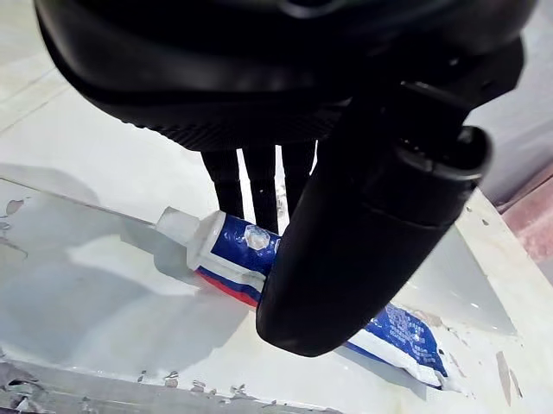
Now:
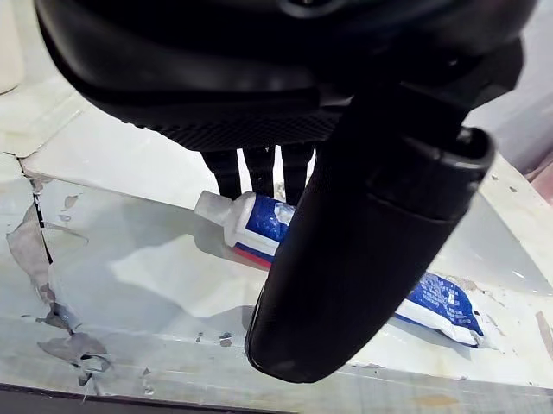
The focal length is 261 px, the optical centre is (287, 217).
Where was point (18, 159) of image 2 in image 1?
out of view
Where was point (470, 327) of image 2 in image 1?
[435, 367]
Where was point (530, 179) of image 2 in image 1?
[501, 212]
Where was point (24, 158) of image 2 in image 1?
out of view
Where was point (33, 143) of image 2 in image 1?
out of view
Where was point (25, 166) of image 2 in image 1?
out of view
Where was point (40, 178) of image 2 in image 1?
out of view
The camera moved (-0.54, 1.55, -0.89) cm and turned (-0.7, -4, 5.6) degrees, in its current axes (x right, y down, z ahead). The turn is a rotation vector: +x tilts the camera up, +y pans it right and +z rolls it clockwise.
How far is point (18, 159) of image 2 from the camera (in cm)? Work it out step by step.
Match in image 1: out of view, so can't triangulate
Depth by eye ≈ 16.9 cm
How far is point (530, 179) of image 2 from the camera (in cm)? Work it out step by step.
Match in image 1: (501, 212)
Lens distortion: small
Without the rotation = (501, 212) rotated by (0.7, 4, -5.6) degrees = (532, 185)
Parallax in y = 185 − 179 = 6 px, too small to triangulate
Depth by eye ≈ 62.5 cm
